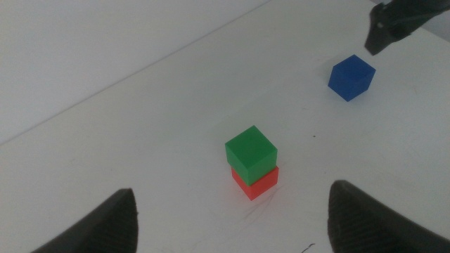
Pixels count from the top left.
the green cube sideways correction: right by 31 mm
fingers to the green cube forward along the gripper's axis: 267 mm
